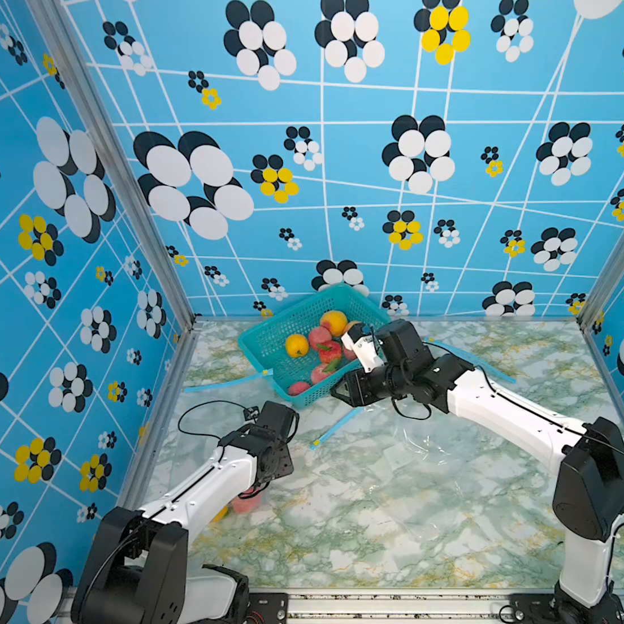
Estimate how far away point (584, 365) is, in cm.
111.9
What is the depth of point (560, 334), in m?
1.186
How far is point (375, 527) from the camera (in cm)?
85.9
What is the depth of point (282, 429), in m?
0.733
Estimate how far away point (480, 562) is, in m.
0.814
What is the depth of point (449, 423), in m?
1.003
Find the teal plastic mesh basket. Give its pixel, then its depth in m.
(267, 342), 1.104 m
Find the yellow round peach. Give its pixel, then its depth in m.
(297, 345), 1.102 m
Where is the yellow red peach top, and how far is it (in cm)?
(333, 321), 114.2 cm
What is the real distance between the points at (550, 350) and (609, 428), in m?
0.701
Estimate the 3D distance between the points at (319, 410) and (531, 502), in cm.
52.1
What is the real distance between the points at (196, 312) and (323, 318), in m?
0.406
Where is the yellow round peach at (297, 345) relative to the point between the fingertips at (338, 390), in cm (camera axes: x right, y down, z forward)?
-12.3, -9.8, 27.1
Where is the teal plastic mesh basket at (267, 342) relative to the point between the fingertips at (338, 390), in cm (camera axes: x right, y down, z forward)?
-20.4, -10.4, 27.3
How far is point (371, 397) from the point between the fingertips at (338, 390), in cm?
10.3
